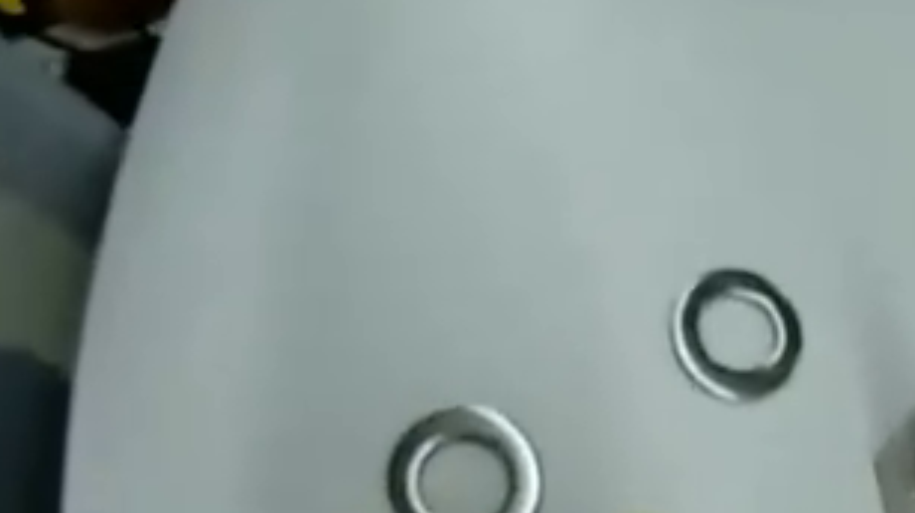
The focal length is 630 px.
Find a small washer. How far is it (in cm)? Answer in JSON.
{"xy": [487, 427], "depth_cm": 14.8}
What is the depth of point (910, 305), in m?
0.152
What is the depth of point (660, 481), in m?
0.138
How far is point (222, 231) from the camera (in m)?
0.185
